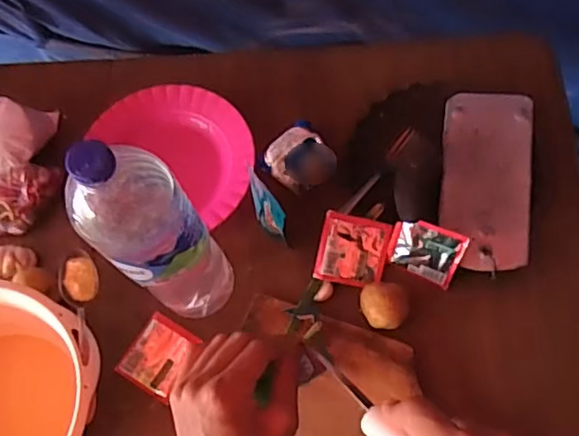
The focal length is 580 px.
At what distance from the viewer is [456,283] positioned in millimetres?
661

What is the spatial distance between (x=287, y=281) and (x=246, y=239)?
7.2cm

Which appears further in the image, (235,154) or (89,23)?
(89,23)

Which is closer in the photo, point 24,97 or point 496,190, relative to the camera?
point 496,190

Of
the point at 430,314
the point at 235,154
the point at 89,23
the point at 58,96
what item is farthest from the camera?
the point at 89,23

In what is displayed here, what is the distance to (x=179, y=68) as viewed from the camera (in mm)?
853

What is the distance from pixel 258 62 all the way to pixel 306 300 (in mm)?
357

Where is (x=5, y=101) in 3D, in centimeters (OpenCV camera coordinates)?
(-34.7, -14.2, 73.1)

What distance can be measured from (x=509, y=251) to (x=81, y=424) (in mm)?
482

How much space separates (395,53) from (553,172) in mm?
252

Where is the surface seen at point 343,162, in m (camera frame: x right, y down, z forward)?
(0.068, -0.070, 0.737)

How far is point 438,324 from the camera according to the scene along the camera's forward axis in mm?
649

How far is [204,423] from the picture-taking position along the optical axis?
13.93 inches

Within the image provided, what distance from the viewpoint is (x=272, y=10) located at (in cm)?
106.0

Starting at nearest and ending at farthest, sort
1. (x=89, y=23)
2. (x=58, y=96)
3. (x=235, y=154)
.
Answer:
(x=235, y=154), (x=58, y=96), (x=89, y=23)

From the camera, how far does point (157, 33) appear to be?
1090 millimetres

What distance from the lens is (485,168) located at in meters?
0.700

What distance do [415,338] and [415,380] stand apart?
4.9 cm

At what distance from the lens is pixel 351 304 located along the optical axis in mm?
664

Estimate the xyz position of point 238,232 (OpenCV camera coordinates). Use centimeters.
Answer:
(-6.2, 1.7, 70.6)

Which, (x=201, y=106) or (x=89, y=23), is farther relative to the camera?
(x=89, y=23)

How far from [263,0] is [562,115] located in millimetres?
551

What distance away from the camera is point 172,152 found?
75.3 centimetres
